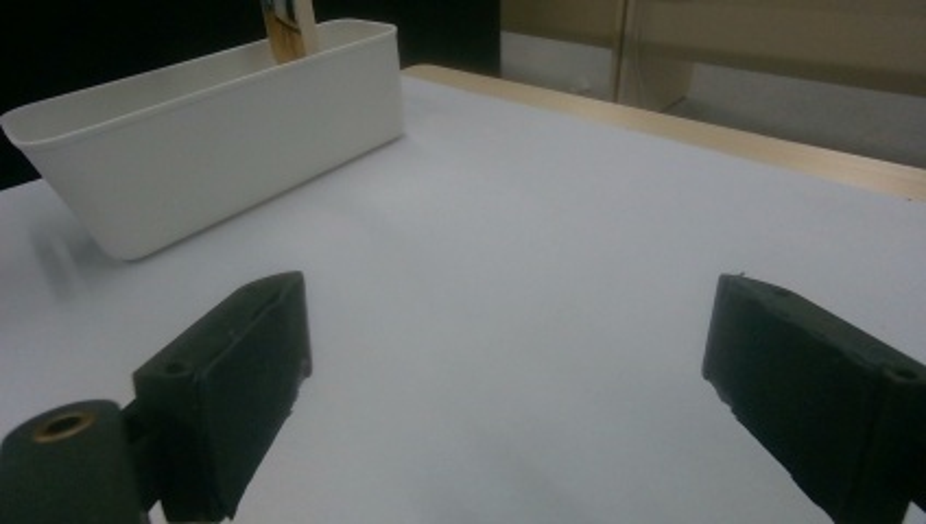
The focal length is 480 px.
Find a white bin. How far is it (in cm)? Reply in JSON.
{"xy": [164, 147], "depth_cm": 30.8}
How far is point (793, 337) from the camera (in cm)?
7.5
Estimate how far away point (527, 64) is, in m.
2.702
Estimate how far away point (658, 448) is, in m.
0.193
